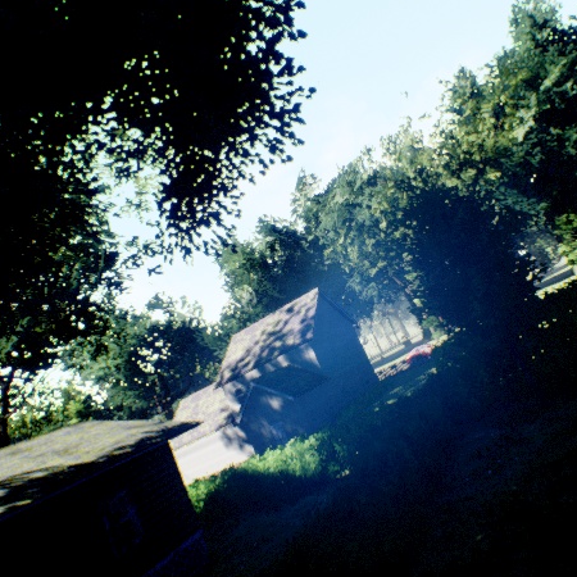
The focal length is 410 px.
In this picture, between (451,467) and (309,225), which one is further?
(309,225)

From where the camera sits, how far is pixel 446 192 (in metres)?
13.8

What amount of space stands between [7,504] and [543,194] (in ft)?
227

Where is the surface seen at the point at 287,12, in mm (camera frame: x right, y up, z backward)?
(12, 8693, -12744)

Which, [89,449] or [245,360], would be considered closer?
[89,449]

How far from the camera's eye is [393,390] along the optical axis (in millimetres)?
34880

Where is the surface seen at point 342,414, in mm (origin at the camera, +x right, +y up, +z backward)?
(4206, -9511, -30919)

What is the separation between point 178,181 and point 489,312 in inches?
438

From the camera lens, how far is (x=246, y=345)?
4090 cm

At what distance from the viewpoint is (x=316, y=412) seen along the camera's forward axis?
30371 mm

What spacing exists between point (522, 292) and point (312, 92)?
8.90 meters

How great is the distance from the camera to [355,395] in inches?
1432

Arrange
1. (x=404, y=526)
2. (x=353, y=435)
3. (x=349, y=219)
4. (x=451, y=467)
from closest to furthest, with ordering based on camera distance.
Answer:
(x=404, y=526) < (x=451, y=467) < (x=353, y=435) < (x=349, y=219)

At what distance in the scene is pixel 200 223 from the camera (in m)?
12.7

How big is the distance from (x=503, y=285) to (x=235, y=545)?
13.0 m

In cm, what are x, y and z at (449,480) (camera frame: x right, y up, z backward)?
(455, -540, -1124)

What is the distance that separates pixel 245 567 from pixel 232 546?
2800 millimetres

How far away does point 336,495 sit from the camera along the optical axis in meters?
8.92

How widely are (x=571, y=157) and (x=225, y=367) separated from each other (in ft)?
177

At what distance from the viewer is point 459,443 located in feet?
45.0

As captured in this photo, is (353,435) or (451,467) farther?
(353,435)

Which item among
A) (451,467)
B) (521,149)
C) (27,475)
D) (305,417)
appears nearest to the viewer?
(451,467)

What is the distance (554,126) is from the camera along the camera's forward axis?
5307 cm
